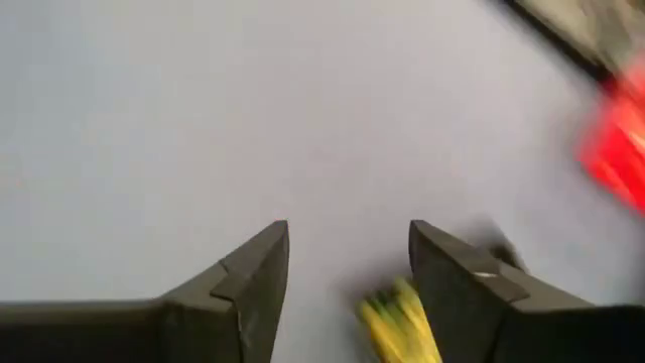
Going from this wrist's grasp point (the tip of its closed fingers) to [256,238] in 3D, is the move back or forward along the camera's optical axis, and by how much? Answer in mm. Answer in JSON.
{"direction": "back", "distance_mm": 21}

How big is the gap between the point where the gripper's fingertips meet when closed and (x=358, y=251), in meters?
0.13

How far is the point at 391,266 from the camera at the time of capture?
232mm

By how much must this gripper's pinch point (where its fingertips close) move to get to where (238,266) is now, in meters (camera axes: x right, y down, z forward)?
(-0.029, 0.000, -0.038)

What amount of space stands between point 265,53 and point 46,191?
189 millimetres

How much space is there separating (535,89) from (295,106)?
25.9cm

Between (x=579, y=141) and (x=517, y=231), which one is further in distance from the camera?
(x=579, y=141)

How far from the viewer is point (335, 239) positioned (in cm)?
23.2

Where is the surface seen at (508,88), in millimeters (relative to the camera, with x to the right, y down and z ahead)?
(190, -94, 335)

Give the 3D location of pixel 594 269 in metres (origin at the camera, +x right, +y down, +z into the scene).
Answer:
(0.222, 0.073, 0.266)

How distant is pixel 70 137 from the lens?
0.22 m

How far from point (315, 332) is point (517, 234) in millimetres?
180

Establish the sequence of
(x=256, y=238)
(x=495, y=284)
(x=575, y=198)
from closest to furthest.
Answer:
(x=495, y=284) → (x=256, y=238) → (x=575, y=198)

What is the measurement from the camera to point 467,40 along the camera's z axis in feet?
1.16

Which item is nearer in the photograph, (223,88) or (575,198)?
(223,88)

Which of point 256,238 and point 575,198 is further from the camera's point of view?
point 575,198

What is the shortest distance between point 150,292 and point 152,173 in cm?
7.8

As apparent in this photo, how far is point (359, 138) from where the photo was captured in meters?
0.27

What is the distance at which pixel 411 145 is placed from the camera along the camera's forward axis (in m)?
0.28

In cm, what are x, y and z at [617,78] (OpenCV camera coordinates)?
(33.2, -11.4, 36.8)

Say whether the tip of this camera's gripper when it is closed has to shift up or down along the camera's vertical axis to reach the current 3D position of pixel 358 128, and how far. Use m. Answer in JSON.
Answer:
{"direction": "up", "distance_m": 0.061}

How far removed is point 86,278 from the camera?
190 mm

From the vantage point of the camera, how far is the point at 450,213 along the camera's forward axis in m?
0.26

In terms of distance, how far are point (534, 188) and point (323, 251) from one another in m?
0.20

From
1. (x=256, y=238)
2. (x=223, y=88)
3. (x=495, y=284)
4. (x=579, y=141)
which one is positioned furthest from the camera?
(x=579, y=141)

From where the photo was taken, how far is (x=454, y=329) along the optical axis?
80 mm

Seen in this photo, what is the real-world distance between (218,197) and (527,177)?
26.3 cm
